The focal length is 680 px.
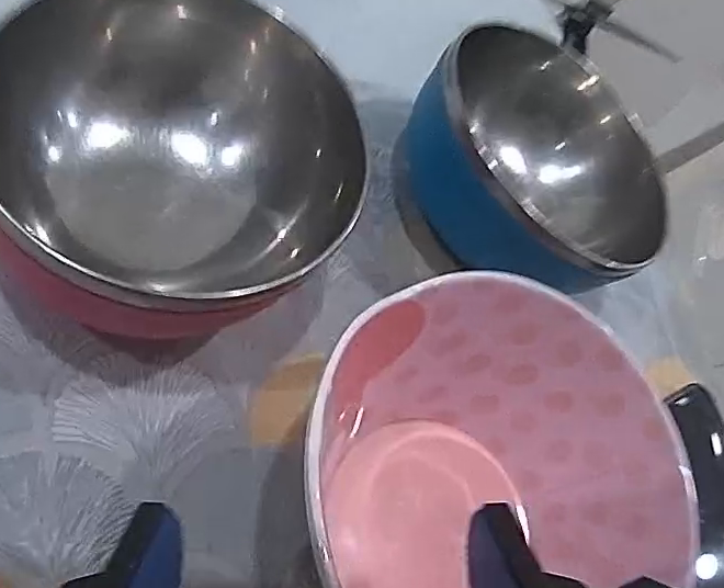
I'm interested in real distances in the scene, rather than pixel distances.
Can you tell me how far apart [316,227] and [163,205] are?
59 millimetres

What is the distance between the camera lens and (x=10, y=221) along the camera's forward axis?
139 mm

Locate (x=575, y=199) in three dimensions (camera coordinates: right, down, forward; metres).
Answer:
(0.095, -0.043, 0.288)

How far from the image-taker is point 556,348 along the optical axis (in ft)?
0.706

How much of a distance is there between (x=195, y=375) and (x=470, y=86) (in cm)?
15.7

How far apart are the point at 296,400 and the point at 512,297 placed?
0.256 feet

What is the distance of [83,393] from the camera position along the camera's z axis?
18.8 centimetres

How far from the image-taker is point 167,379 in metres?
0.203

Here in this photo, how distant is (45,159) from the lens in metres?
0.187

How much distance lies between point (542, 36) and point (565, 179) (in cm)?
6.5

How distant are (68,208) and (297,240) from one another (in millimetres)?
74

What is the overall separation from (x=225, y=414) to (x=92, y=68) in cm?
11.7

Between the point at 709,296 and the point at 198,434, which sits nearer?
the point at 198,434

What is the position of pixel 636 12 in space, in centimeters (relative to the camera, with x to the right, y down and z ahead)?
(54.6, -56.1, 117.4)

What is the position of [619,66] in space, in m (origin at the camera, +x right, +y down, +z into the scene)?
(0.544, -0.485, 1.295)

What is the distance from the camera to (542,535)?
23.3 centimetres

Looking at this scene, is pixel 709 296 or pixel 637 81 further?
pixel 637 81

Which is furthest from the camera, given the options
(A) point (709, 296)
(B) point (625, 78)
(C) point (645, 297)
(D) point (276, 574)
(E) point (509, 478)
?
(B) point (625, 78)

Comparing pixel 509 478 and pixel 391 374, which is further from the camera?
pixel 509 478

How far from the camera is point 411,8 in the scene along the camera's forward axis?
0.386 metres

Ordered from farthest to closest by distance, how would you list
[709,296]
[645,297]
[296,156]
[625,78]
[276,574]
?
[625,78] > [709,296] > [645,297] > [296,156] > [276,574]

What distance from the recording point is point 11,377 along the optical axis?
179mm

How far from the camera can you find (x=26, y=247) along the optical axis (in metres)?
0.142
